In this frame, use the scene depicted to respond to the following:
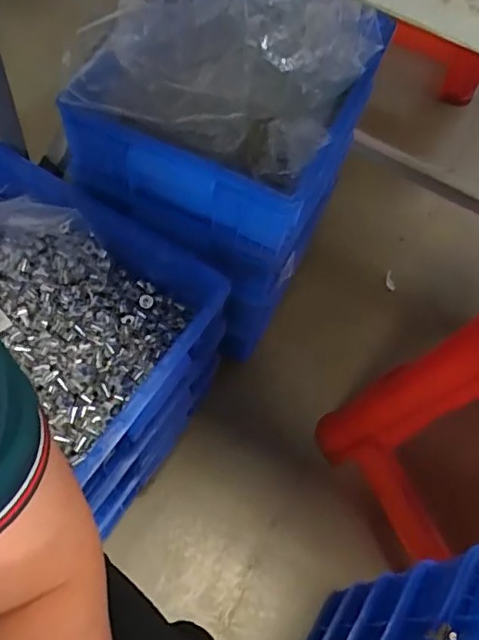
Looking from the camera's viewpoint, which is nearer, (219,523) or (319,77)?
(319,77)

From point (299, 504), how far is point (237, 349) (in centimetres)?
24.5

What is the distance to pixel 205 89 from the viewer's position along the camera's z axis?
0.609 metres

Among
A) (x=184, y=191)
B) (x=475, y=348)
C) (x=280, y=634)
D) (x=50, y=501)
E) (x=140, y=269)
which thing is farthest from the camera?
(x=280, y=634)

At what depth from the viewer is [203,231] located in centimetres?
63.6

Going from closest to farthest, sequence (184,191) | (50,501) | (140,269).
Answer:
(50,501) → (184,191) → (140,269)

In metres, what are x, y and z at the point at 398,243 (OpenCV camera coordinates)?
(0.324, -0.156, 1.122)

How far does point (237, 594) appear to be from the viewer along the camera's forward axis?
77.7 centimetres

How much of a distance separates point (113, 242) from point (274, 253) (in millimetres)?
199

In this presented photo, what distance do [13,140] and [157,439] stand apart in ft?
1.328

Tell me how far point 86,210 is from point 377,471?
0.492 m

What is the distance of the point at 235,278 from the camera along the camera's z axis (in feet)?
2.177

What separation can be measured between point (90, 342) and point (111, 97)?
0.268 meters

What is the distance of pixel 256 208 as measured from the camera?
56.9 centimetres

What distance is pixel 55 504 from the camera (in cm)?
29.5

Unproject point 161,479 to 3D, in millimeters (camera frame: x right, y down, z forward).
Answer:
(-116, 236, 827)

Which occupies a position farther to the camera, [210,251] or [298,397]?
[298,397]

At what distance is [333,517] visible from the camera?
32.02 inches

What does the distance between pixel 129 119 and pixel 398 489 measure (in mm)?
548

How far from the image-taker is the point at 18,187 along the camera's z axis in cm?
66.2

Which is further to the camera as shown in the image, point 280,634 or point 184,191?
point 280,634

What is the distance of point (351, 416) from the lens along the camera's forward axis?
777 millimetres

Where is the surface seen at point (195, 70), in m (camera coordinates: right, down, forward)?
(-0.050, -0.285, 0.621)
